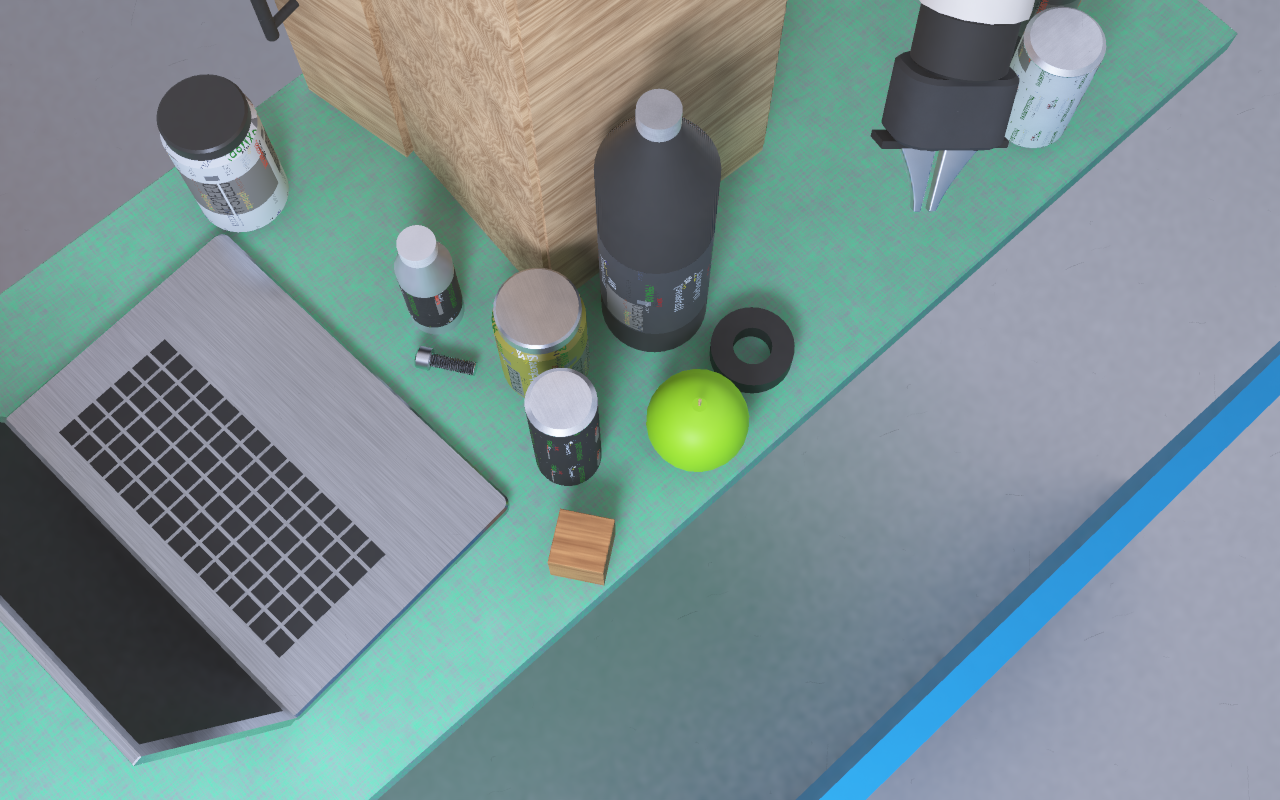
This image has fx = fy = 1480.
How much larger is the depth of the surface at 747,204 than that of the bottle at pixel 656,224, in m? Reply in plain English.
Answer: Estimated 0.266 m.
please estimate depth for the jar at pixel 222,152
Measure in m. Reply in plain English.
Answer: Approximately 1.139 m.
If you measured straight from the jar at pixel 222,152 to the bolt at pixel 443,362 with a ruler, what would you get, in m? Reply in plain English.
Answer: Roughly 0.237 m.
